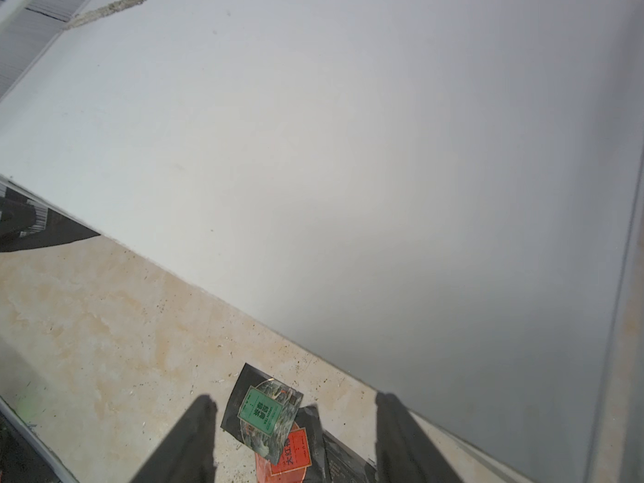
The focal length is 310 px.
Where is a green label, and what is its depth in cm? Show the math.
Pixel: (258, 410)
Edge pixels: (243, 401), (276, 420)
Apparent size = √((276 - 243)² + (420 - 401)²) = 38 px
True size ≈ 4.8 cm
Distance = focal length × true size / apparent size = 310 × 4.8 / 38 = 39.2 cm
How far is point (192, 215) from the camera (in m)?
0.129
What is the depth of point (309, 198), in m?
0.127
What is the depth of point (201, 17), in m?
0.168
